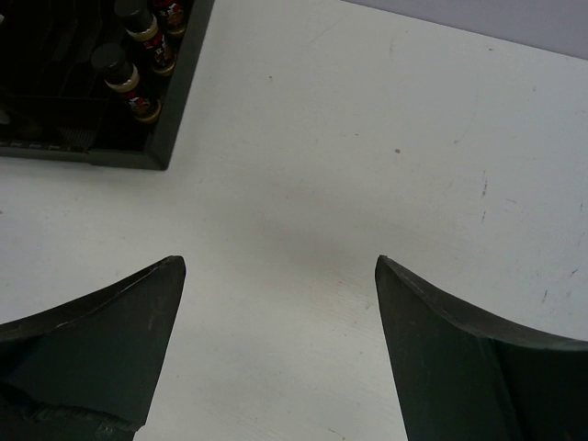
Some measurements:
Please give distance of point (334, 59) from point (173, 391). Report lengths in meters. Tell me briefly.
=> Best guess: 0.470 metres.
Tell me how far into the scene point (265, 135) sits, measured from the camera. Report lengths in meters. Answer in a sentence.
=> It's about 0.477 metres away.
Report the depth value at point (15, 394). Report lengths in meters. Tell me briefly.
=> Around 0.060 metres.
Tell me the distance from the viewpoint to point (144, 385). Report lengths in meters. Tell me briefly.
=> Roughly 0.112 metres.
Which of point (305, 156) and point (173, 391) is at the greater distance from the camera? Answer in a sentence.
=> The more distant is point (305, 156).
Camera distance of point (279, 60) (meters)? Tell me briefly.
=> Depth: 0.514 metres.
